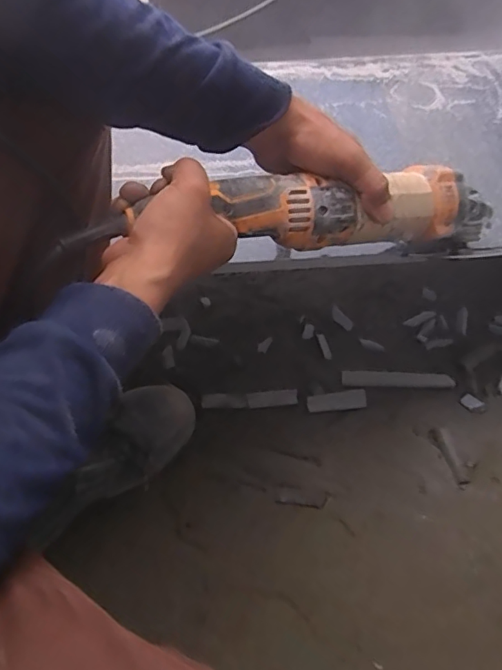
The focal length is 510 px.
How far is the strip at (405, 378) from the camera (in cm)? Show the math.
Endpoints: (341, 378), (454, 380)
True size: about 15.1 cm
Size in pixels = sqrt((454 - 341)^2 + (380 - 378)^2) = 113 px
Distance from the camera = focal length * true size / size in pixels = 510 * 15.1 / 113 = 68.2 cm
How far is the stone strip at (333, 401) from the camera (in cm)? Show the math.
Endpoints: (306, 404), (366, 398)
True size: about 7.9 cm
Size in pixels = sqrt((366 - 306)^2 + (404 - 398)^2) = 60 px
Distance from the camera = focal length * true size / size in pixels = 510 * 7.9 / 60 = 67.2 cm
